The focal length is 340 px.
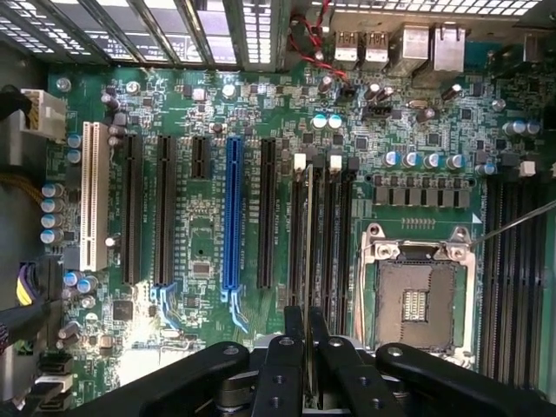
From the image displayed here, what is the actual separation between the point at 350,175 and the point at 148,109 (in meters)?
0.129

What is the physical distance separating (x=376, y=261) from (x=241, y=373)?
0.459 feet

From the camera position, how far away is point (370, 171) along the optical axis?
0.704ft

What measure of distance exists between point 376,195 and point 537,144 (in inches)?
4.41

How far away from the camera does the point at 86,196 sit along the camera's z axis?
19.4cm

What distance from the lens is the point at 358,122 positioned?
21.4 cm

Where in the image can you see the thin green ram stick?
(308, 244)

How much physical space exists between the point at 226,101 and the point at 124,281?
0.409ft

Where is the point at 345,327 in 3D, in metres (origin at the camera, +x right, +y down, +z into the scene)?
(0.042, 0.071, 0.211)

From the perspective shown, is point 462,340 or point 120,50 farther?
point 462,340

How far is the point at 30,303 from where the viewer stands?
16.9 cm

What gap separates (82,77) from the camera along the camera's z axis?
207 mm

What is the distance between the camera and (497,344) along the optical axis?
218 millimetres

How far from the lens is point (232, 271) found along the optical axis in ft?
0.673

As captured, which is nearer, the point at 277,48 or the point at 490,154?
the point at 277,48

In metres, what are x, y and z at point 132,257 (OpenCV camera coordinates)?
(-0.086, 0.027, 0.202)

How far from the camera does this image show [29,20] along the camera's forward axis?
0.522 ft
